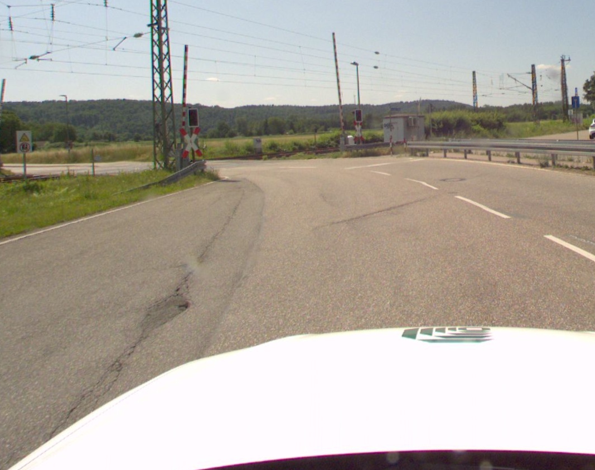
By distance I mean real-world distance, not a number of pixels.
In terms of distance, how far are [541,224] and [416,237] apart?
6.23 ft

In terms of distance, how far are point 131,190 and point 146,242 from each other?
9.60 m

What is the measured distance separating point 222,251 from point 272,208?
403cm

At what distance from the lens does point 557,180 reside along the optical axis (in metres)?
12.6

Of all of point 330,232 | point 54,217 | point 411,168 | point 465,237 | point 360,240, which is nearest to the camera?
point 465,237

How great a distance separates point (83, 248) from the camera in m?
8.91

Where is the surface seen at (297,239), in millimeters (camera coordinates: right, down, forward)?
(67, 48, 7940)

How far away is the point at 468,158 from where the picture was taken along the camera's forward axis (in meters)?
21.8

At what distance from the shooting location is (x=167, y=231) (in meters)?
9.71

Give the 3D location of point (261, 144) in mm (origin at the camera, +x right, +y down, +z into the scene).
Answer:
(-3041, -8153, 51616)

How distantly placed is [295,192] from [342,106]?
1936cm

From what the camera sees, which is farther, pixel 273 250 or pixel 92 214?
pixel 92 214

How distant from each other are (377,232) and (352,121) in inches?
970

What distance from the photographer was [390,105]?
3039 cm

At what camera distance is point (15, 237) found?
10.9m

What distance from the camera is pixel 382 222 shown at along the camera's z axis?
8947 millimetres

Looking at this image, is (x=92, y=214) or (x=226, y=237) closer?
(x=226, y=237)

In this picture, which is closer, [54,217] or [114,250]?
[114,250]

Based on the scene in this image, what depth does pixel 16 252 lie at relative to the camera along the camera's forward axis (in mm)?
9178

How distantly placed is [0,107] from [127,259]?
33.4 meters

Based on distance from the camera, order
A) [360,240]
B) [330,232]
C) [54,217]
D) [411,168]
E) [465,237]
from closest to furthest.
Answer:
[465,237] < [360,240] < [330,232] < [54,217] < [411,168]

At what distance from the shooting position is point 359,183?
15.3 meters

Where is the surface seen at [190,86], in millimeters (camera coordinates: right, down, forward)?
(-4359, -6246, 24133)
